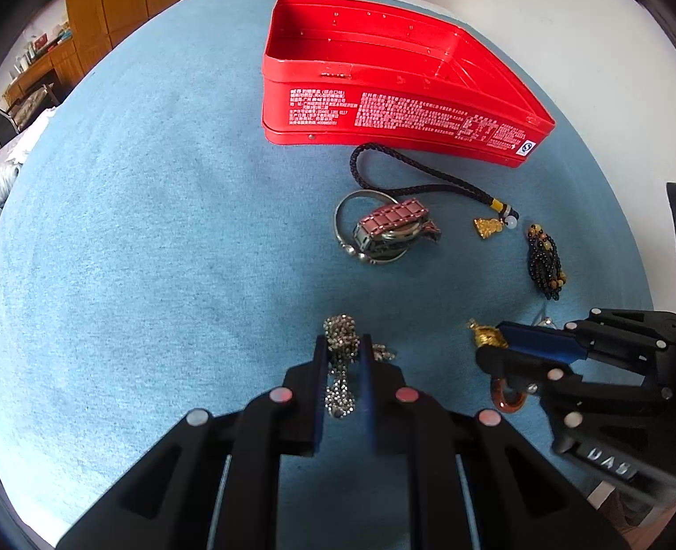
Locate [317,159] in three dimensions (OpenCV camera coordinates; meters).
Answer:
(-0.014, -0.078, 0.170)

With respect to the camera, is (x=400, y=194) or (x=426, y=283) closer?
(x=426, y=283)

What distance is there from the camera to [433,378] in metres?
0.13

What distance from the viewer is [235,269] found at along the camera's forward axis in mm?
135

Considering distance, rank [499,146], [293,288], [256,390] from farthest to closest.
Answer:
[499,146] → [293,288] → [256,390]

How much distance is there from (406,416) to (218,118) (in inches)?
8.86

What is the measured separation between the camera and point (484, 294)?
0.15 meters

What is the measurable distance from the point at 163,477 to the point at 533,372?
0.14 m

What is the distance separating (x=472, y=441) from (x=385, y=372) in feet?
0.13

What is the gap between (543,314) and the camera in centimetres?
15.8

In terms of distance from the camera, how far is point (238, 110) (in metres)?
0.18

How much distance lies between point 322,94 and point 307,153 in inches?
1.74

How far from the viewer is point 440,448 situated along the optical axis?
5.4 centimetres

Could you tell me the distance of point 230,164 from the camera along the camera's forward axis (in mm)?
158

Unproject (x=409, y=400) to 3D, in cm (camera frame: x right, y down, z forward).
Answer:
(2.1, 3.8, 7.4)

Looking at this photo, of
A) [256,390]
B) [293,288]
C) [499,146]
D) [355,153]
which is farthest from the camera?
[499,146]

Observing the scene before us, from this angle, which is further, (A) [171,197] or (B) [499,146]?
(B) [499,146]

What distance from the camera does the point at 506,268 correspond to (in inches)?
6.52

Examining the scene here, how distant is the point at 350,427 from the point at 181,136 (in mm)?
222

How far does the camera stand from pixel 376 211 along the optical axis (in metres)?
0.15

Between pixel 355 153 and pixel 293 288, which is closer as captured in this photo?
pixel 293 288

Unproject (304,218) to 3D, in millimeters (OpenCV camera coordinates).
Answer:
(-19, -32, 152)

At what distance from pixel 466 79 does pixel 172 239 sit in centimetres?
37.6
